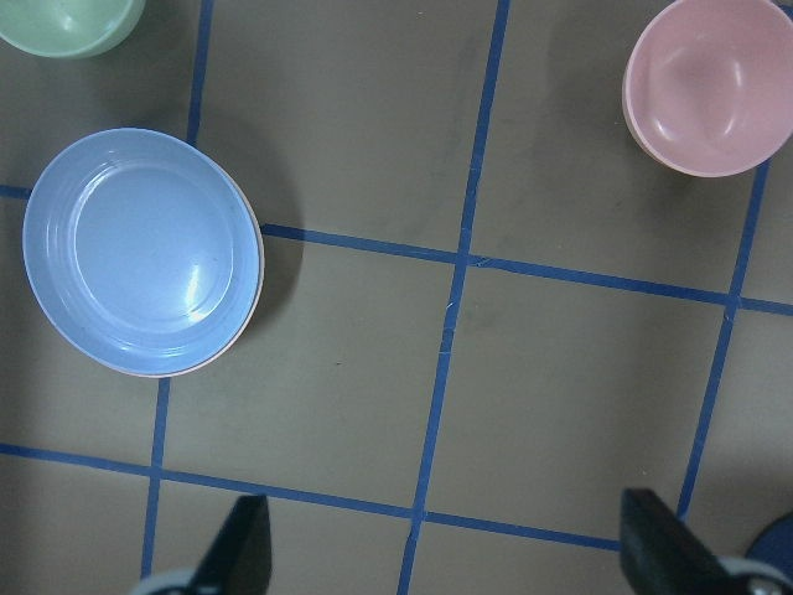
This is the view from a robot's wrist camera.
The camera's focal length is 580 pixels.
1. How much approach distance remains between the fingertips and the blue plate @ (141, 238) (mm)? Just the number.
348
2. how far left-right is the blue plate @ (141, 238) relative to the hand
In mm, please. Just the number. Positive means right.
-236
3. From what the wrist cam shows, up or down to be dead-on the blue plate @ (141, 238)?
up
